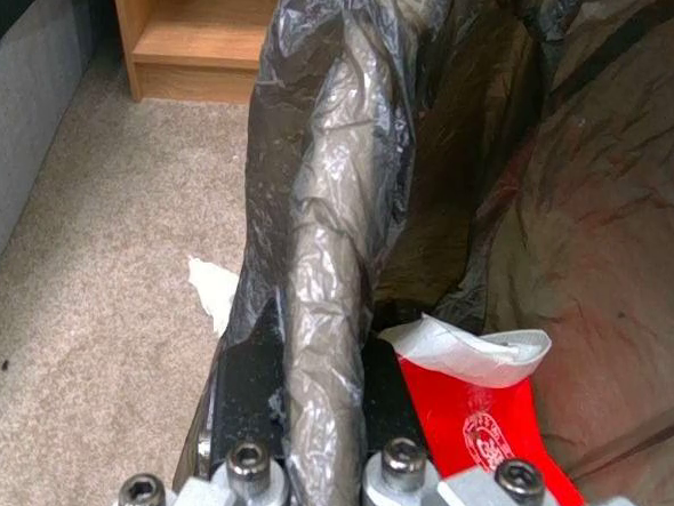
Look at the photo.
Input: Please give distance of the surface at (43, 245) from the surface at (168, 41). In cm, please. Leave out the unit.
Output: 35.5
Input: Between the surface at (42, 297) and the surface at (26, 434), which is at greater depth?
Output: surface at (42, 297)
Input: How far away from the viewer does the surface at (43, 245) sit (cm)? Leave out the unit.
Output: 73.9
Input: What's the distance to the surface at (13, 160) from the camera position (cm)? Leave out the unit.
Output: 74.1
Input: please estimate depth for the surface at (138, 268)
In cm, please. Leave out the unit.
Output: 72.6
